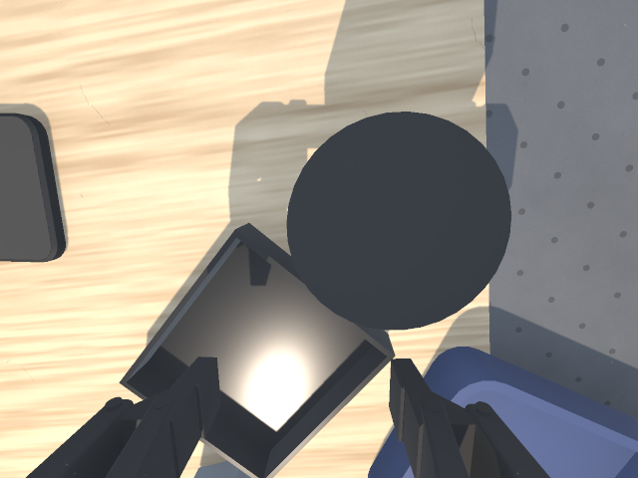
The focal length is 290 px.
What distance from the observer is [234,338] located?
0.168 metres

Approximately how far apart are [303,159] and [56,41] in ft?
0.444

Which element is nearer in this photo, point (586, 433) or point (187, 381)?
point (187, 381)

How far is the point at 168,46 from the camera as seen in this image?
0.142 metres

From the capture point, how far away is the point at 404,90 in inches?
5.48

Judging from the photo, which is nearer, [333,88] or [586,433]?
[333,88]

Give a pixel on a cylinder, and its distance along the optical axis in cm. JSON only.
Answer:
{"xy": [399, 220], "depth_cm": 7.2}

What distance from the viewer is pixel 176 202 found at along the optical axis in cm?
15.7

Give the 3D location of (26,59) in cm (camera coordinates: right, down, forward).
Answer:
(-14.8, -9.1, 14.8)

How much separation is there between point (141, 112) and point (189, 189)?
0.147ft

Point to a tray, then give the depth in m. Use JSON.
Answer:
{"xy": [261, 354], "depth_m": 0.168}

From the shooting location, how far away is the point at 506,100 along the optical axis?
0.137m

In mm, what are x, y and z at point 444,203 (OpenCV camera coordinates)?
(30, -8, 70)

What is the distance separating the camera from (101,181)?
158 millimetres

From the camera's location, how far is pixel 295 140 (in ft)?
0.482

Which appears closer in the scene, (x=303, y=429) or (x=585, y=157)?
(x=585, y=157)

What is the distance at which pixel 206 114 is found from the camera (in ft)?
0.483

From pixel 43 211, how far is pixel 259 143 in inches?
4.74

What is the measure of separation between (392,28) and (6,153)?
0.201 metres
